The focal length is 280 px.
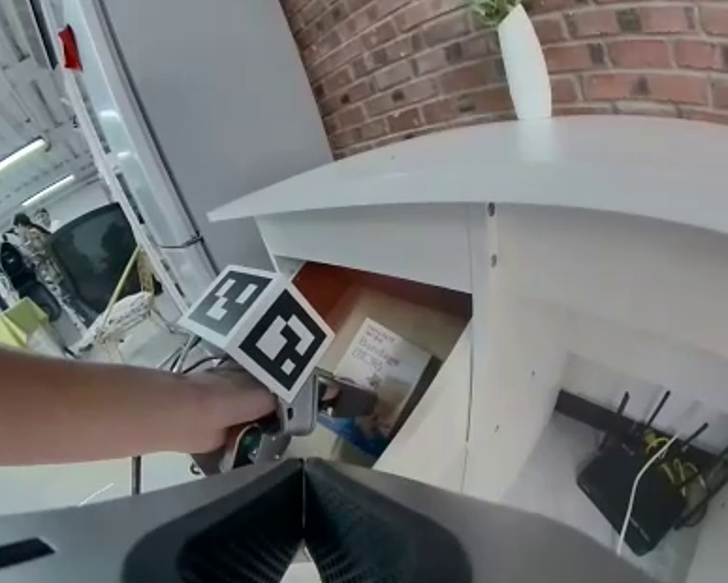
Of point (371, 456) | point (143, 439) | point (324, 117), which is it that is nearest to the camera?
point (143, 439)

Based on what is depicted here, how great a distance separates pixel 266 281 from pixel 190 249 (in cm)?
56.6

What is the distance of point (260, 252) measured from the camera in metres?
0.76

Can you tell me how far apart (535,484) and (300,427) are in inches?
30.63

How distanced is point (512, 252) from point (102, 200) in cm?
699.3

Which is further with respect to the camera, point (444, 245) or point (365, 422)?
point (365, 422)

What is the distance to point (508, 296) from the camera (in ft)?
0.62

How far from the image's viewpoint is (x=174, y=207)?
574 mm

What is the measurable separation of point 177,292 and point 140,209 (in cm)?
37.6

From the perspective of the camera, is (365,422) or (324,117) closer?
(365,422)

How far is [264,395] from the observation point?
0.19m

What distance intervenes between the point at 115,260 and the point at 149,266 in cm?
37.6

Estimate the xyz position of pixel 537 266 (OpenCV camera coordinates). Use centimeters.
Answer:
(9.7, -1.6, 15.5)

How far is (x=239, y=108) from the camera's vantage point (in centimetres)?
64.5

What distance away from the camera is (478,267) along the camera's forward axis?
0.18m

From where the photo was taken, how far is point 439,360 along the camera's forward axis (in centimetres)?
33.5

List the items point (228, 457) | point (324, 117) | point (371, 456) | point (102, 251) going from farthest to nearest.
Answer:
point (102, 251), point (324, 117), point (371, 456), point (228, 457)

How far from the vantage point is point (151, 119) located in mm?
498

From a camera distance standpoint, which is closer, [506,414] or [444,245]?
[444,245]

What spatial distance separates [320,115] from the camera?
91.2 cm

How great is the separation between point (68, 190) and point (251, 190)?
652.4 centimetres

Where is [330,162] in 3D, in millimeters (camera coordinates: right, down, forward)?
(-97, -410, 881)

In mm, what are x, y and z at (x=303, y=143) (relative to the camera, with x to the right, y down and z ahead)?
(-164, -442, 803)
